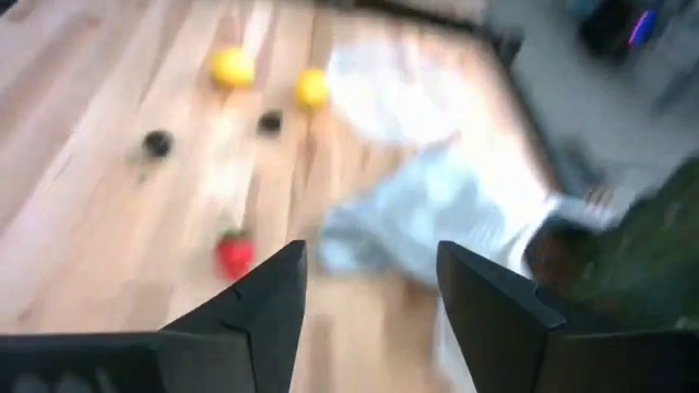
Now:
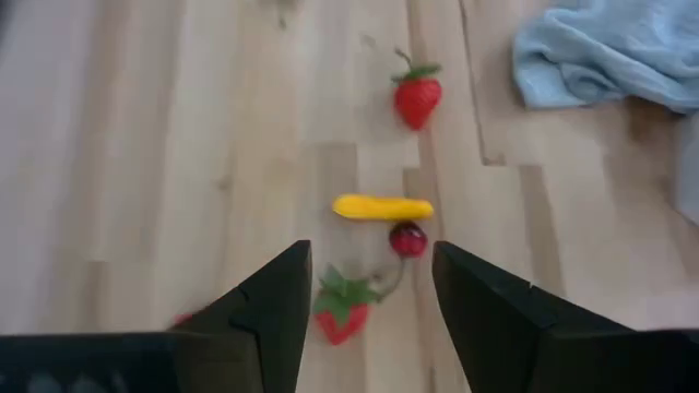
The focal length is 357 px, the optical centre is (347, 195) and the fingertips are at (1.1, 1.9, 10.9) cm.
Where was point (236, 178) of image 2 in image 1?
[46, 308]
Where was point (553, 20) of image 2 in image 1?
[348, 208]
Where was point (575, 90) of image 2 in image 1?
[362, 260]
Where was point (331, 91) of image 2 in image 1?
[167, 240]
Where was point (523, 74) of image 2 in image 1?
[325, 245]
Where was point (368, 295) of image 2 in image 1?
out of view
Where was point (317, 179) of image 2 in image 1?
[127, 313]
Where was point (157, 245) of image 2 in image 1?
out of view
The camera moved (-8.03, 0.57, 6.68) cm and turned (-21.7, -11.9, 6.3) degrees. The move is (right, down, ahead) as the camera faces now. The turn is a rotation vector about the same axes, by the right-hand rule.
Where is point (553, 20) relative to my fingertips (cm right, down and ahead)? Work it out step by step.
Match in image 1: (348, 208)
Lens distortion: small
Corrected for the turn = (348, 208) rotated by (21.7, 11.9, -6.3) degrees = (420, 62)
Shift in x = 420 - 553 = -133 px
Pixels from centre = 420 - 347 = 73 px
Depth = (focal length * move right - pixels from centre * move ahead) / shift = (357 * (-8.03) - 73 * 6.68) / (-133) = (-2866.71 - 487.64) / (-133) = -3354.35 / (-133) = 25.2 cm
Right of the camera: about 14.7 cm
Down from the camera: about -12.6 cm
Offset = (right, down, depth) - fingertips = (14.7, -12.6, 25.2) - (1.1, 1.9, 10.9) = (13.6, -14.5, 14.3) cm
Between the fingers? no
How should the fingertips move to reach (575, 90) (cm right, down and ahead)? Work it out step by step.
Match in image 1: (362, 260)
Lens distortion: small
Corrected for the turn = (362, 260) rotated by (21.7, 11.9, -6.3) degrees = (439, 116)
Shift in x = 439 - 575 = -136 px
Pixels from centre = 439 - 347 = 92 px
Depth = (focal length * move right - pixels from centre * move ahead) / shift = (357 * (-8.03) - 92 * 6.68) / (-136) = (-2866.71 - 614.56) / (-136) = -3481.27 / (-136) = 25.6 cm
Right of the camera: about 16.5 cm
Down from the camera: about -7.6 cm
Offset = (right, down, depth) - fingertips = (16.5, -7.6, 25.6) - (1.1, 1.9, 10.9) = (15.4, -9.5, 14.7) cm
Between the fingers? no
